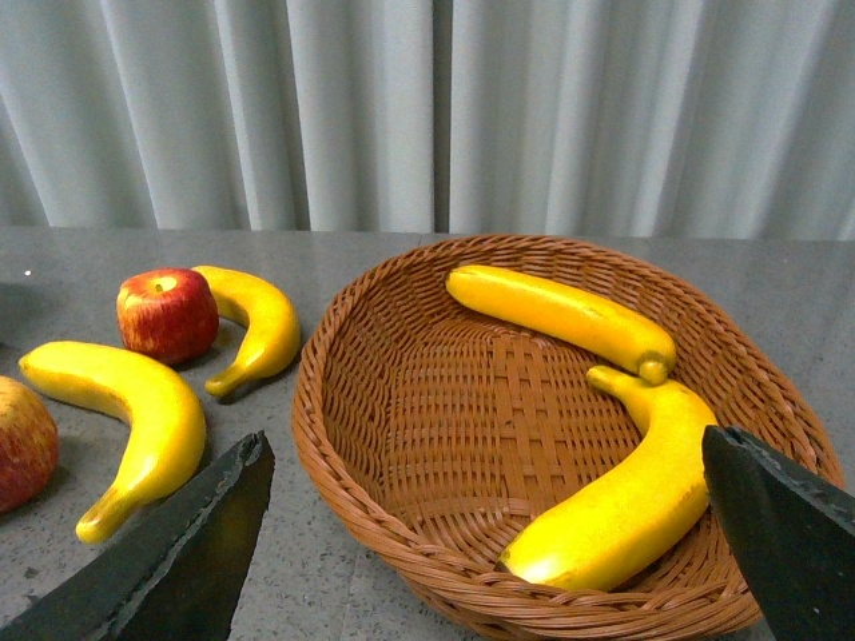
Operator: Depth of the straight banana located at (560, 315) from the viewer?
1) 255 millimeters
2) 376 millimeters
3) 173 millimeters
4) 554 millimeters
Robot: 2) 376 millimeters
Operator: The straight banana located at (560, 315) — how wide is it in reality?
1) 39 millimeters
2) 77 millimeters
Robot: 1) 39 millimeters
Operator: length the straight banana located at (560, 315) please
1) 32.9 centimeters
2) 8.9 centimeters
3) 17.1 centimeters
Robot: 3) 17.1 centimeters
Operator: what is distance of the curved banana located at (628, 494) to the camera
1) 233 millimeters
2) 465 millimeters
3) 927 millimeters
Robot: 1) 233 millimeters
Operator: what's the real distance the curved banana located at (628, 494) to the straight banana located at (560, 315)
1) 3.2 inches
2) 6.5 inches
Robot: 2) 6.5 inches
